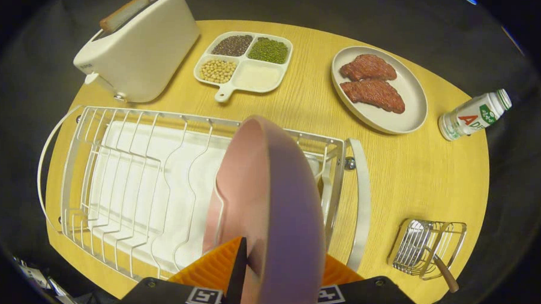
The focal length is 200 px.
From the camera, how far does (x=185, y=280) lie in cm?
7.1

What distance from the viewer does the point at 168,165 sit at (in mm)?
261

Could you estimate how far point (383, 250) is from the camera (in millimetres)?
227

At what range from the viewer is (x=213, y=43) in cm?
33.4

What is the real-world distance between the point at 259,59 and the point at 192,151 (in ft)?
0.709

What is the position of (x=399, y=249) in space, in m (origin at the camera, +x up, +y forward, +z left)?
(-0.164, 0.214, -0.196)

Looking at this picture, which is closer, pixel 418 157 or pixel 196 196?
pixel 196 196

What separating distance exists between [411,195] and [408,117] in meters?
0.161

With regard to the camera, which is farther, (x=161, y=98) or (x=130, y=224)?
(x=161, y=98)

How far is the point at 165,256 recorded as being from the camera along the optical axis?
0.712 feet

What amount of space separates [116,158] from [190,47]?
293mm

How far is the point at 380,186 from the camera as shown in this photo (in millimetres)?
262

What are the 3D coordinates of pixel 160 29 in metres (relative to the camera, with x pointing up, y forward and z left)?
(0.233, 0.219, 0.175)

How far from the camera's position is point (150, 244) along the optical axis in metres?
0.222

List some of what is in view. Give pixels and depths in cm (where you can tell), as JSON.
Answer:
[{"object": "white toaster", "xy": [141, 52], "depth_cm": 20.8}, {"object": "spoon", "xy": [444, 274]}, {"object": "oval white plate", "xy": [409, 102], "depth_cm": 30.4}, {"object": "white wire dish rack", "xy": [129, 178]}, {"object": "small white bottle", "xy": [474, 114]}, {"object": "small wire basket", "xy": [426, 247]}]

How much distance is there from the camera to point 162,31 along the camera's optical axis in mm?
226

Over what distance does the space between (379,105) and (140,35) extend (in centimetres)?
40.1

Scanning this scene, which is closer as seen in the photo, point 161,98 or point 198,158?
point 198,158
